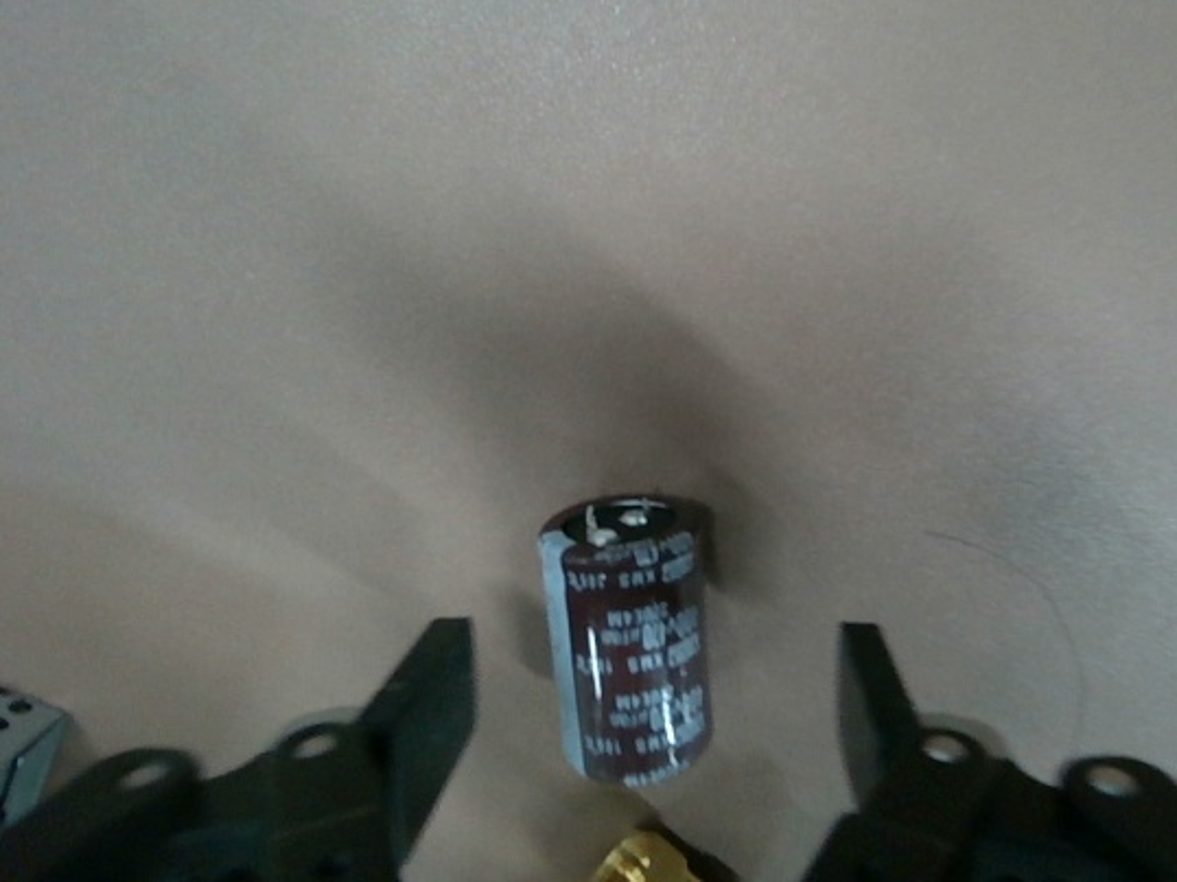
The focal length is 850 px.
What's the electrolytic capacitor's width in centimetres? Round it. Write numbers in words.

Three centimetres

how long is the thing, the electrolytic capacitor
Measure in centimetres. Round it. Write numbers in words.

Five centimetres

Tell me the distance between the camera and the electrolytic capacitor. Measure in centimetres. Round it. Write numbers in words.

Fifteen centimetres

